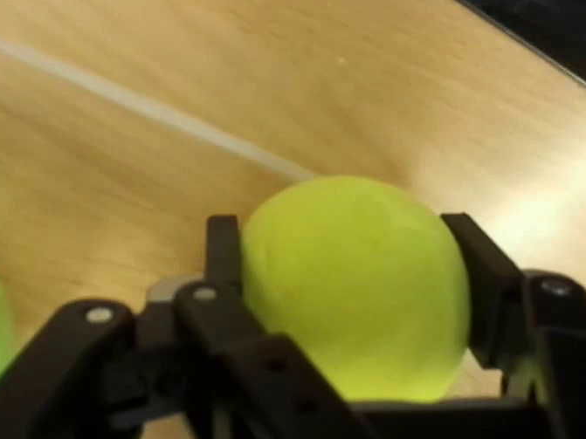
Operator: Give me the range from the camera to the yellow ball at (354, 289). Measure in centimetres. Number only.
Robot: 13.6
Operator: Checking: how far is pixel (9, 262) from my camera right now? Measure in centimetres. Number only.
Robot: 15.5
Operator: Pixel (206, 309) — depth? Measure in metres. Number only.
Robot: 0.114
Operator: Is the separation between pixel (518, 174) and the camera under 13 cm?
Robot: no
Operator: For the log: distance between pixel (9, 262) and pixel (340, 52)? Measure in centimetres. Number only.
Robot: 9.5
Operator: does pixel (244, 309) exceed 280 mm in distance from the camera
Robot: no
